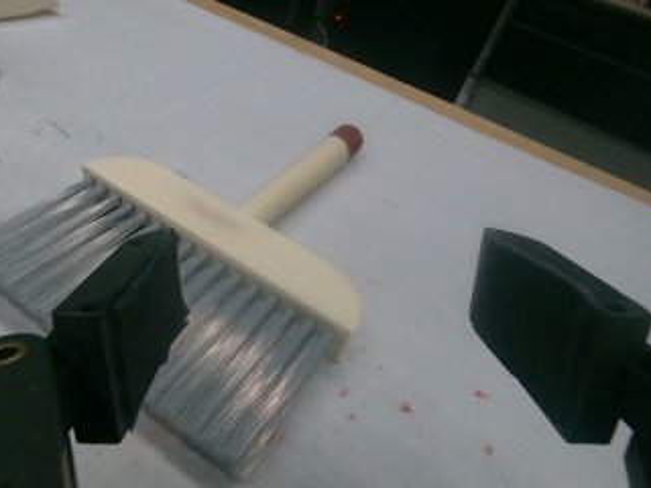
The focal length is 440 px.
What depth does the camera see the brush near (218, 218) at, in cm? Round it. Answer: Somewhere near 21 centimetres.
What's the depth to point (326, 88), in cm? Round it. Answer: 42 centimetres.
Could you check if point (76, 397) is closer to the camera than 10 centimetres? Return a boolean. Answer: true
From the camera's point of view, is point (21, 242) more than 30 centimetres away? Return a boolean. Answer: false
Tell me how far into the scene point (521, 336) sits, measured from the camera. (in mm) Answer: About 87 millimetres from the camera.
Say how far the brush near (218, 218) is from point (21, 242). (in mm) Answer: Around 89 millimetres.
